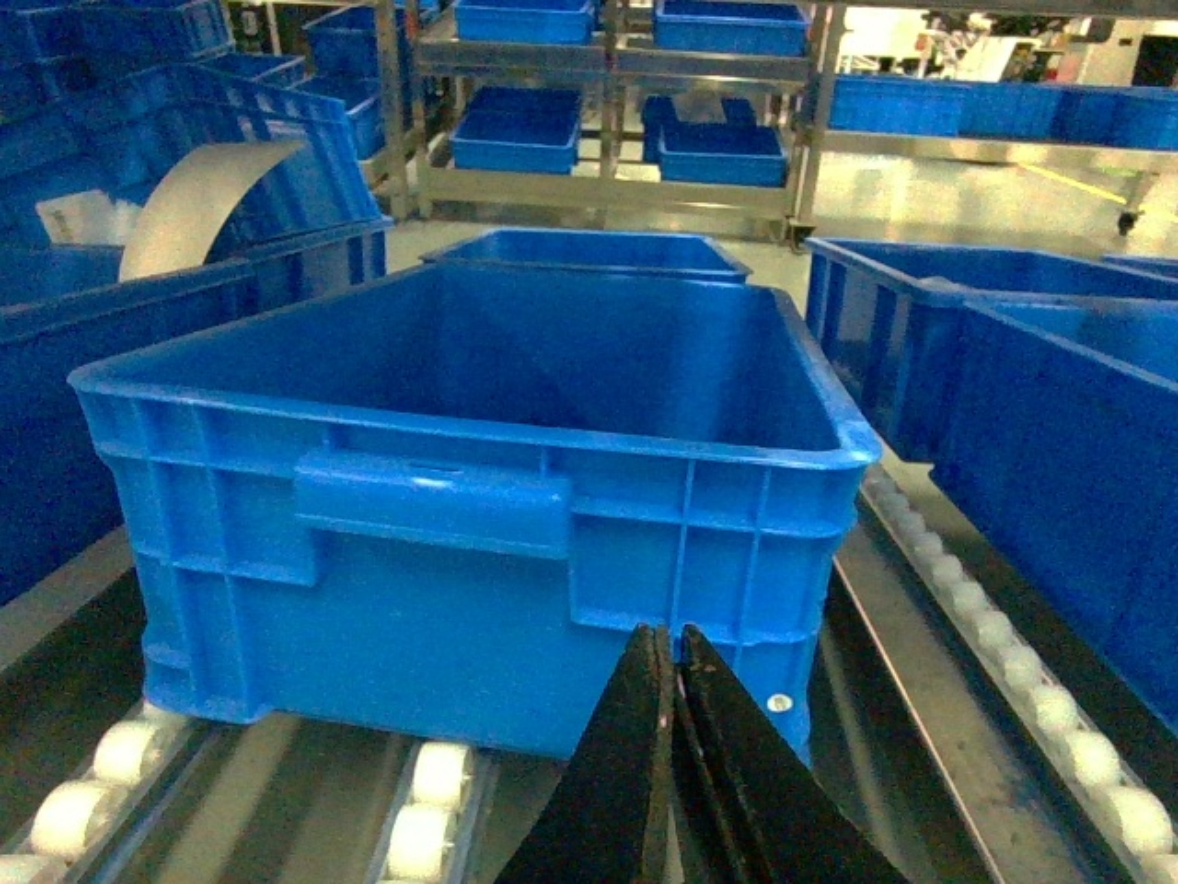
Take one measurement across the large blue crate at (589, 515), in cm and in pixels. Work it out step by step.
Real size ≈ 30.5 cm
Edges: (116, 482), (844, 533)
Size in the image = sqrt((844 - 116)^2 + (533 - 482)^2) = 730 px
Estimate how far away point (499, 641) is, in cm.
31.8
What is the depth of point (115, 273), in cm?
67.0
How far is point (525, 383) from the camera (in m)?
0.713
